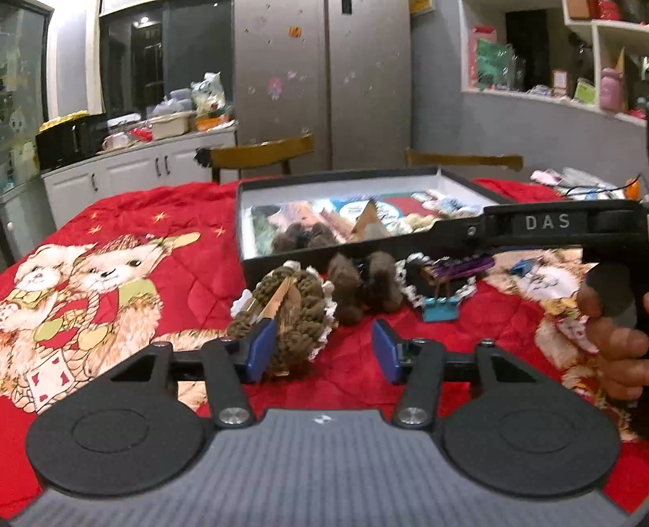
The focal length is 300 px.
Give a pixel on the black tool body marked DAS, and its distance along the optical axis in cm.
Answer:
(556, 223), 10.0 cm

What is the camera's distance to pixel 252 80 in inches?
47.97

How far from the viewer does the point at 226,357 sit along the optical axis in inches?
3.43

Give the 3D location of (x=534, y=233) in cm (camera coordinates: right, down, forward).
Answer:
(9.1, -1.0, 11.0)

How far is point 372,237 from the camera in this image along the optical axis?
0.257 meters

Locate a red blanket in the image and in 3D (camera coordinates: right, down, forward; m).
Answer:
[142, 226], at (-0.267, -0.041, 0.386)

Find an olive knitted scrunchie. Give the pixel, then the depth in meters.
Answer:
(295, 316), 0.166 meters

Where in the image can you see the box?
(243, 226)

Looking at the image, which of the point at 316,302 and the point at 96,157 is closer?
the point at 316,302

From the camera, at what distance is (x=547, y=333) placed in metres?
0.183

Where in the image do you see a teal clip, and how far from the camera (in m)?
[439, 312], 0.211 m

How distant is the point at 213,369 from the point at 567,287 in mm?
314

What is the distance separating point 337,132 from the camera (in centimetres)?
145.5

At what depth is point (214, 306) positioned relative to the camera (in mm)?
236

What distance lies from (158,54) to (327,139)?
59.61 inches

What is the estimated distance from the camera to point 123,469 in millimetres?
35

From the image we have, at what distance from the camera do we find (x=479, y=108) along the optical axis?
1134 mm

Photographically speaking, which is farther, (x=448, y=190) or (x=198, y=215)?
(x=448, y=190)

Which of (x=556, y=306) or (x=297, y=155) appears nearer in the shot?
(x=556, y=306)

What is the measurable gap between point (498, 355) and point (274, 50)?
1.504 metres

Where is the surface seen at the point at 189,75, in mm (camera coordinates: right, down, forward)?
(-954, -1267, 1714)

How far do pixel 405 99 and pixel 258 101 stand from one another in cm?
79.0
